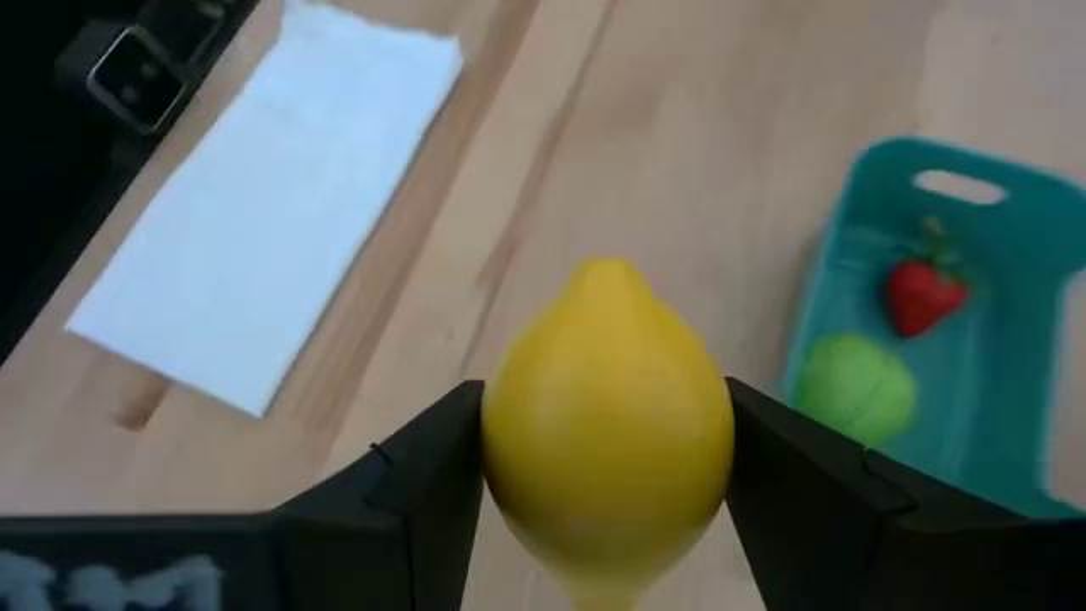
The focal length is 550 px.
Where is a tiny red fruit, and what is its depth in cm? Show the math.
Location: (922, 294)
Endpoints: (900, 263), (938, 319)
Size in pixels = sqrt((938 - 900)^2 + (319 - 263)^2) = 68 px
True size: about 2.9 cm
Distance from the camera = focal length * true size / size in pixels = 550 * 2.9 / 68 = 23.5 cm
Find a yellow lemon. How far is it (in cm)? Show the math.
Location: (608, 425)
Endpoints: (518, 341), (698, 535)
Size in pixels = sqrt((698 - 518)^2 + (535 - 341)^2) = 265 px
True size: about 4.0 cm
Distance from the camera = focal length * true size / size in pixels = 550 * 4.0 / 265 = 8.3 cm
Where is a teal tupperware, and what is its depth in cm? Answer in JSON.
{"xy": [981, 364], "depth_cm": 24.8}
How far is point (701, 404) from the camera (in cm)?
8.1
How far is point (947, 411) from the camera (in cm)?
24.6
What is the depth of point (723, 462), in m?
0.084
